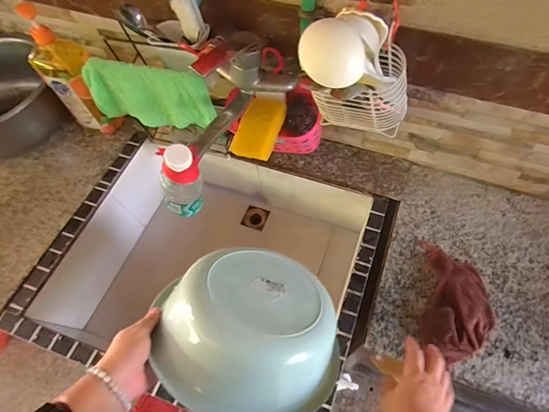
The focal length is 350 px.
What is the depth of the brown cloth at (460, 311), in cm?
64.0
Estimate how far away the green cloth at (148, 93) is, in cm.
63.7
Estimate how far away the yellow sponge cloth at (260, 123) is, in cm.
67.3
